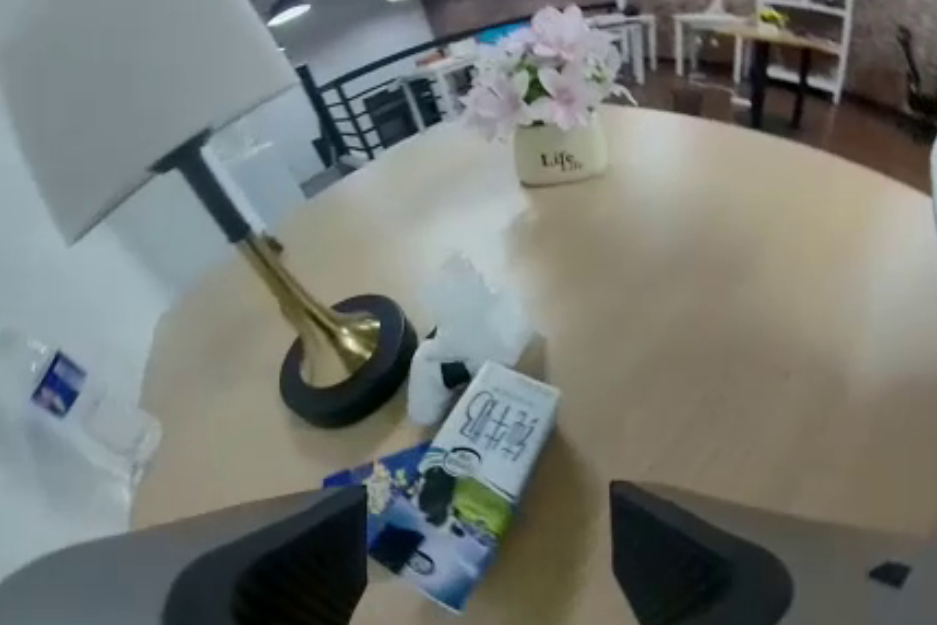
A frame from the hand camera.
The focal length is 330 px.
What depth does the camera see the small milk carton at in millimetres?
150 mm, roughly.
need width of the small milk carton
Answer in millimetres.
I'd put it at 49 mm.
